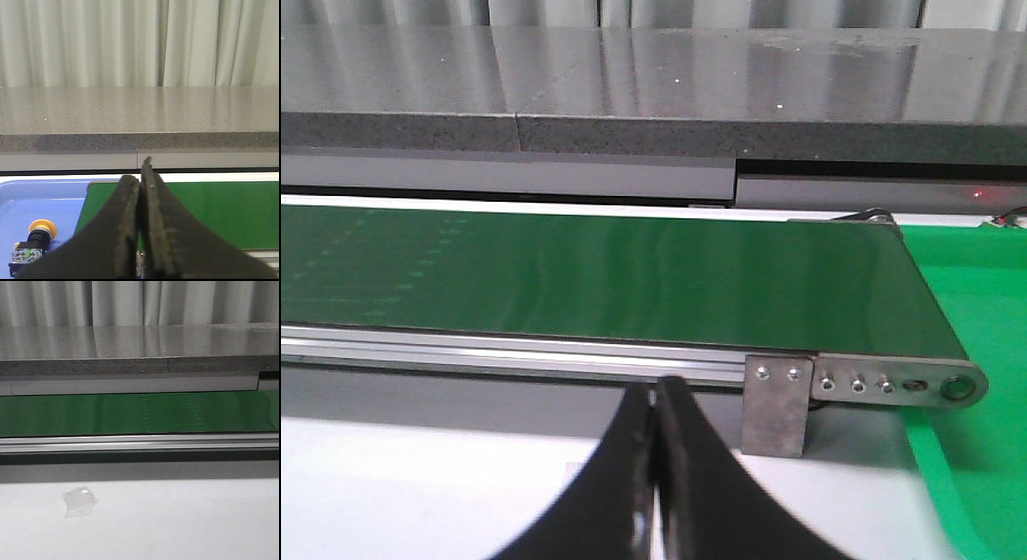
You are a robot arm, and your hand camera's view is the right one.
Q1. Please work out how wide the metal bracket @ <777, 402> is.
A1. 3.3cm

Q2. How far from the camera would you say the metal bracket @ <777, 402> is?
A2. 29.7cm

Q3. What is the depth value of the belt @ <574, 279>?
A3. 35.2cm

